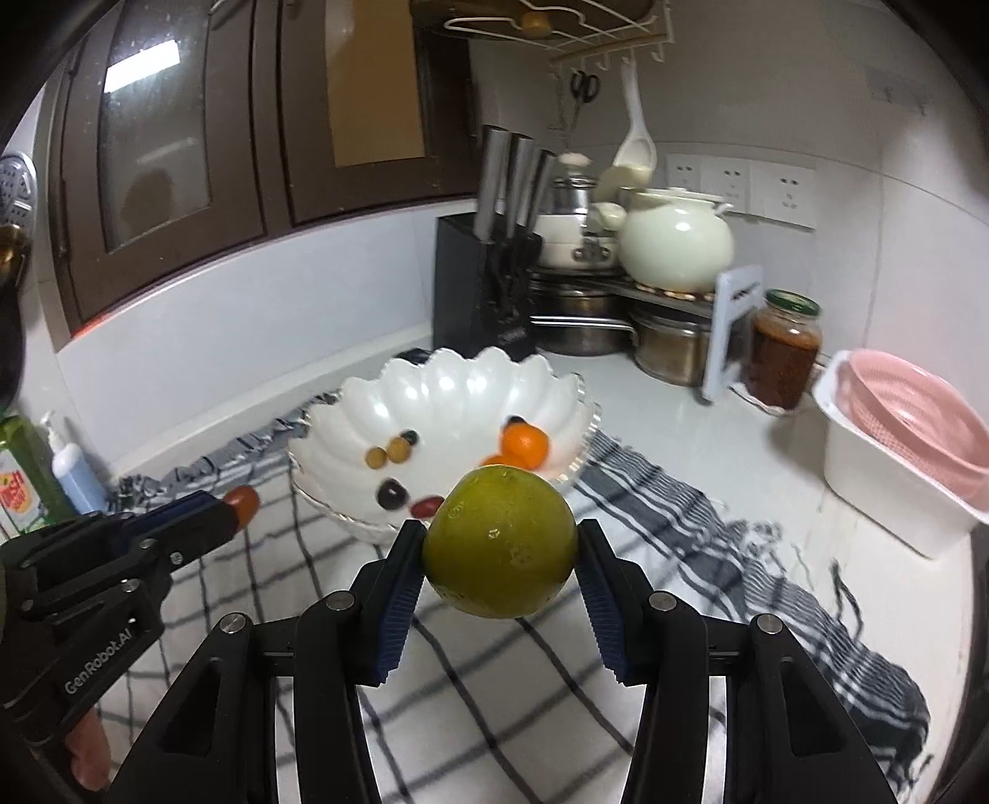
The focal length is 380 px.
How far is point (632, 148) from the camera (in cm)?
41.7
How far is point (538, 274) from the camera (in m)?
0.541
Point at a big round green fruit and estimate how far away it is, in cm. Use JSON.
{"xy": [499, 542], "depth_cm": 9.6}
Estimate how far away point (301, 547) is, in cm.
29.8
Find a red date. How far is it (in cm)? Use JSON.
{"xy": [241, 503], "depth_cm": 13.9}
